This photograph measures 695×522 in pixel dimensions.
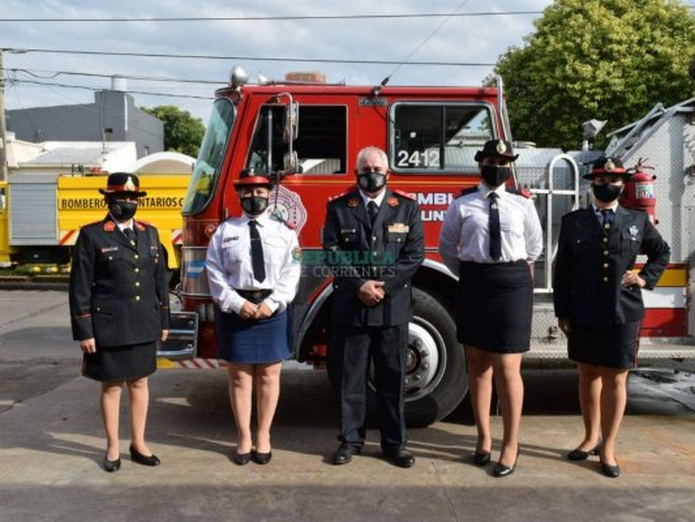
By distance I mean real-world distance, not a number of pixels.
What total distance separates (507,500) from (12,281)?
15976 millimetres

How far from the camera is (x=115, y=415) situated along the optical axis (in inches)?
169

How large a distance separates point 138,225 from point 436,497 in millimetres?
2477

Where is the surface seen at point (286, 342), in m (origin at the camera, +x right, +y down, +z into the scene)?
(-0.39, 0.52, 4.37)

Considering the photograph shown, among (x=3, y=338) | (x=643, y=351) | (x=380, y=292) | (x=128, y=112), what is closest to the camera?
(x=380, y=292)

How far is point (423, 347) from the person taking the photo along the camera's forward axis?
4828 mm

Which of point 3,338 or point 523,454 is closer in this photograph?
point 523,454

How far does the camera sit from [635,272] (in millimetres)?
4368

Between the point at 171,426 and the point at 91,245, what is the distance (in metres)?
1.78

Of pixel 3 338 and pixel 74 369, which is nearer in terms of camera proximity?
pixel 74 369

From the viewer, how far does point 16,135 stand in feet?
131

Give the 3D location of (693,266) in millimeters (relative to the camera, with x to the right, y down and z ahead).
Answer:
(2553, 43, 5060)

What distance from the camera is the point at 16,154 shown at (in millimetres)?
29233

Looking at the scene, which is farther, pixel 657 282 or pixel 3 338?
pixel 3 338

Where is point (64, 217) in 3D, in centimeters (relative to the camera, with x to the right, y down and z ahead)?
(-658, -102, 1582)

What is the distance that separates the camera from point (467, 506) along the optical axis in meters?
3.70

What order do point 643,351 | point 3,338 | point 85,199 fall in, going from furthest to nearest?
point 85,199 > point 3,338 > point 643,351

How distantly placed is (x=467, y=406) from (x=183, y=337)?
7.85 feet

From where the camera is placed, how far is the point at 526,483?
4042 millimetres

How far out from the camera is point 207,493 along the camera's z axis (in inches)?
152

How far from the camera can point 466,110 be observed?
4.96 m

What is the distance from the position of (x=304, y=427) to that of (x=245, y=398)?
100cm

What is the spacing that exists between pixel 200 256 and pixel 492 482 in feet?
8.03
